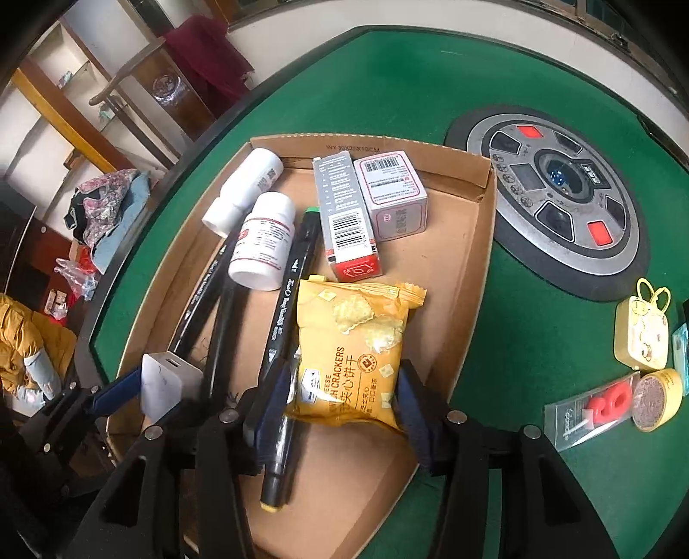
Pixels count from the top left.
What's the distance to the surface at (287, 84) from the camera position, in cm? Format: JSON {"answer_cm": 29.4}
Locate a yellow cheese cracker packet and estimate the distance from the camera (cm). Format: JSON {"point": [353, 348], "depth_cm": 10.0}
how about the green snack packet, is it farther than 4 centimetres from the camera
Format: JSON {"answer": null}
